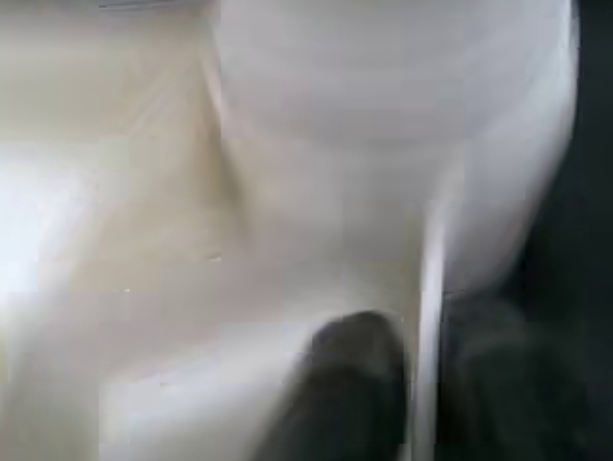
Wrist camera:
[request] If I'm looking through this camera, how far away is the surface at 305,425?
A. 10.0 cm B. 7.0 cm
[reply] B.
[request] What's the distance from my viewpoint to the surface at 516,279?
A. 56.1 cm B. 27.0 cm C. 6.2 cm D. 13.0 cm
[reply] D.
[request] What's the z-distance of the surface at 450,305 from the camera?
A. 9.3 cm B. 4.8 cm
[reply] A.
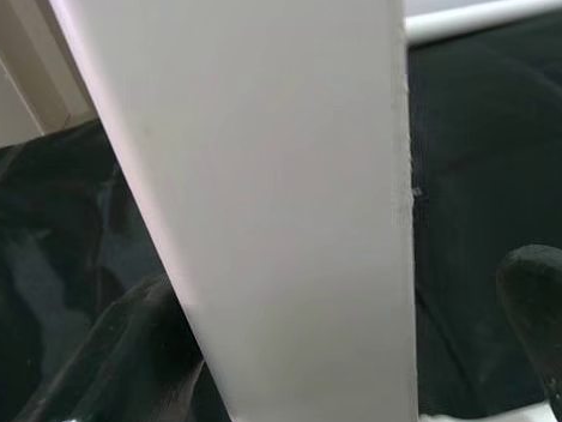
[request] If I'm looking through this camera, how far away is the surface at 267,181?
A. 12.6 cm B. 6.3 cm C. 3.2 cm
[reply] B.
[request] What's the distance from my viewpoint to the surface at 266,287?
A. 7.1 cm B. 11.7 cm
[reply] A.
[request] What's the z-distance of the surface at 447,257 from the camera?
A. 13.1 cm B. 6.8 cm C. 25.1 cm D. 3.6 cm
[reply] C.
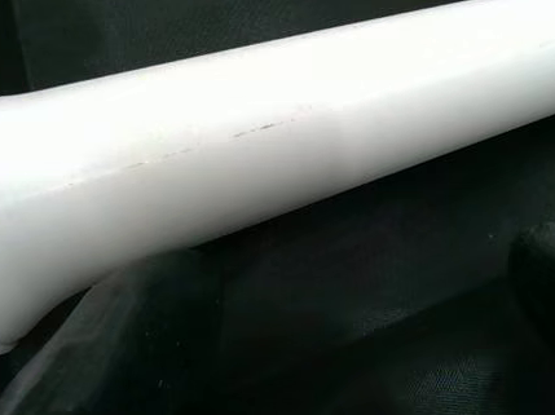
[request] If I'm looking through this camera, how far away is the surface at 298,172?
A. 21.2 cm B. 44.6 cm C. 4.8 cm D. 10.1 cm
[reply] D.
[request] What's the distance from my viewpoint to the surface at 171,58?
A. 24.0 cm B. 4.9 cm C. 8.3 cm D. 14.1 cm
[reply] D.
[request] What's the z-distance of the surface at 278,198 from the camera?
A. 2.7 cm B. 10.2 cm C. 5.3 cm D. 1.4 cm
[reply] B.
